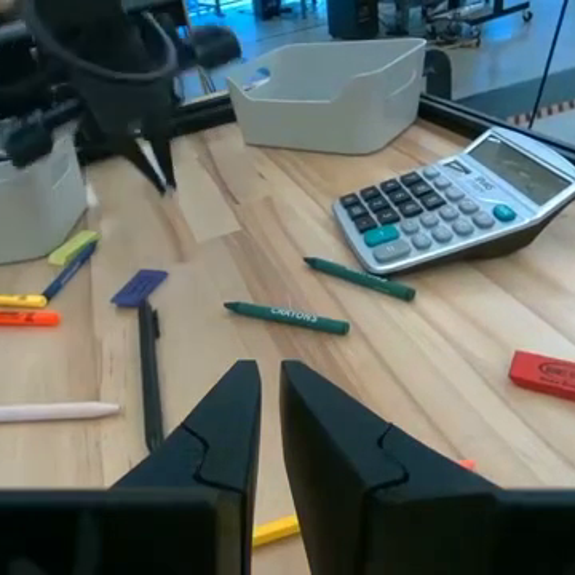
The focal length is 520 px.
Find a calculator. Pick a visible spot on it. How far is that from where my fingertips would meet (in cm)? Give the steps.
Where the fingertips would meet: pixel (278, 381), depth ≈ 10.9 cm
Calculator: pixel (470, 206), depth ≈ 36.0 cm
Forward = object depth - fingertip depth = 36.0 - 10.9 = 25.1 cm
Right of the fingertips ≈ 15.9 cm
Down from the fingertips ≈ -7.9 cm
Total distance = sqrt(forward^2 + right^2 + down^2) = sqrt(25.1^2 + 15.9^2 + (-7.9)^2) = 30.7 cm
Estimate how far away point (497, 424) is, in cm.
24.4
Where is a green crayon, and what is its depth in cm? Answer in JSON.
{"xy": [278, 313], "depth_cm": 33.5}
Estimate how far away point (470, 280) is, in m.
0.33
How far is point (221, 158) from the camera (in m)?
0.60
